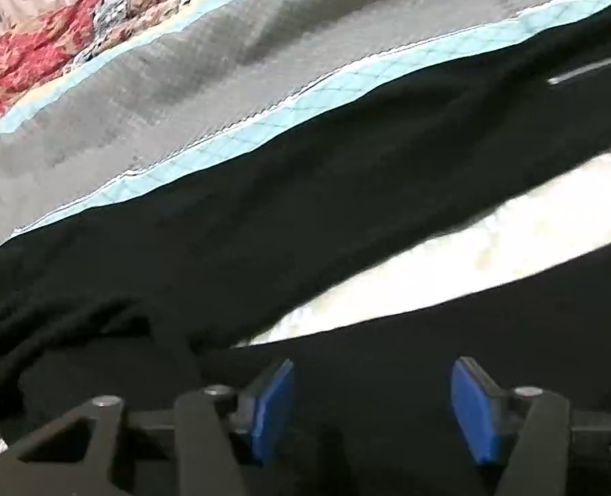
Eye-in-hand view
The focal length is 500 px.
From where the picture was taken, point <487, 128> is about thirty-one centimetres away.
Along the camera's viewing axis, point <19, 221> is sixty-seven centimetres out.
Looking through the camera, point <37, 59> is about ninety-nine centimetres away.
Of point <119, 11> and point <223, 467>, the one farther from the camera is point <119, 11>.
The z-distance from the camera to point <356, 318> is twenty-five centimetres.
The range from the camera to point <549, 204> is twenty-five centimetres.
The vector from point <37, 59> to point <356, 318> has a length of one hundred seven centimetres.
